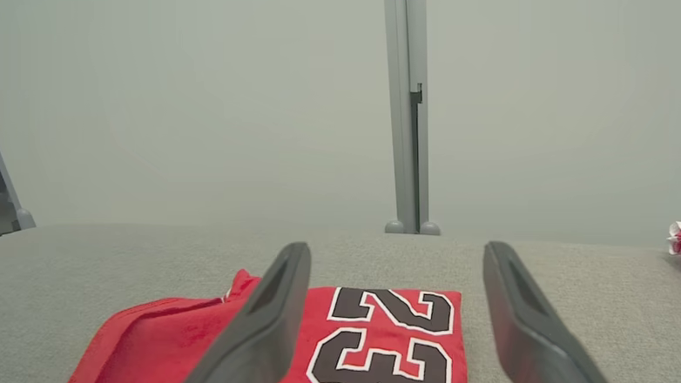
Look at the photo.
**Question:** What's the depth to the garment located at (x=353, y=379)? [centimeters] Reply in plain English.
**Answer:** 22.4 cm.

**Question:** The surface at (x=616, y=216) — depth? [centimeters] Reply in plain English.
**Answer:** Roughly 70.2 cm from the viewpoint.

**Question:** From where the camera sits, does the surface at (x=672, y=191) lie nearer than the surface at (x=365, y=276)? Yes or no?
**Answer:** no

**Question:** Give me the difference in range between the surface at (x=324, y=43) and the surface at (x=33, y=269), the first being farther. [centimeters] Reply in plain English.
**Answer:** About 29.1 cm further away.

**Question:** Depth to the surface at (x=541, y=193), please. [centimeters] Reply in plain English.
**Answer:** Somewhere near 73.7 cm.

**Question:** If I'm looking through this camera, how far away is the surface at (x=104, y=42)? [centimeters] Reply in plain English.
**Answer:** Close to 93.0 cm.

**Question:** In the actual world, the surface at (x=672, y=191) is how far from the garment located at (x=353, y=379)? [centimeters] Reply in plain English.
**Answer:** approx 70.2 cm

